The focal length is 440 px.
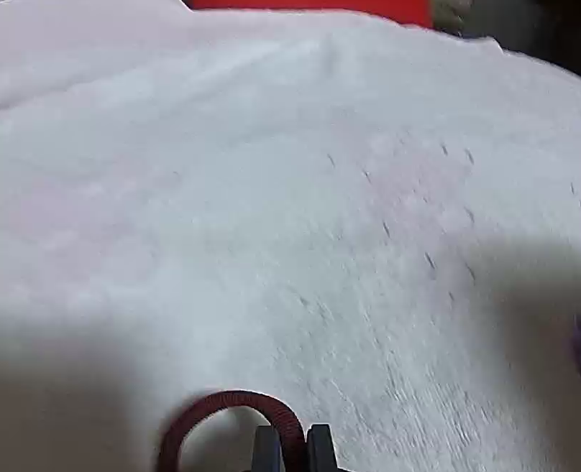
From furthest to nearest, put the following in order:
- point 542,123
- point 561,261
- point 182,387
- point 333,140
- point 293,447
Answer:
point 542,123
point 333,140
point 561,261
point 182,387
point 293,447

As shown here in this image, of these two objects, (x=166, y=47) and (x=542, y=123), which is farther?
(x=166, y=47)

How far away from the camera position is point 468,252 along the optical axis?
19.0 cm

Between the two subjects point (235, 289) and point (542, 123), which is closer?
point (235, 289)

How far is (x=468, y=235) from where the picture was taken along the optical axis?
7.82 inches

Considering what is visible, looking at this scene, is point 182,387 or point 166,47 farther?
point 166,47

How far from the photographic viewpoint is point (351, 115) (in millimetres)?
286

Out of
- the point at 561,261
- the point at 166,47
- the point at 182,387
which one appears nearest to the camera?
the point at 182,387

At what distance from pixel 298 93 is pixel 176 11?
224 millimetres

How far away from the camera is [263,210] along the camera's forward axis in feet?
0.661

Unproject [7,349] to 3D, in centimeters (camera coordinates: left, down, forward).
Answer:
(10.6, 3.8, 13.7)

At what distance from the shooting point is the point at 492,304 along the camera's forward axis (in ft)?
0.548

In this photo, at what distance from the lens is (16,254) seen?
0.574ft

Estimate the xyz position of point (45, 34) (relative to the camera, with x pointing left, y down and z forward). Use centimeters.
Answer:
(23.8, -21.5, 36.3)

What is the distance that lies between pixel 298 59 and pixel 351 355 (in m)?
0.312

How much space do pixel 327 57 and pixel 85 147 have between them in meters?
0.241

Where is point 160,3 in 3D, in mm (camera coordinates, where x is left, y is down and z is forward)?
(138, -265, 428)

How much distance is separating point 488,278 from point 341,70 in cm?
24.8

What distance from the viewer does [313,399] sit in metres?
0.133

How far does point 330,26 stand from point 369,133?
0.283m

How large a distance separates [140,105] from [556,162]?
299 millimetres

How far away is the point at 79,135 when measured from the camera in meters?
0.264

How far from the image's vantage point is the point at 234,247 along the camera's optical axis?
7.17 inches
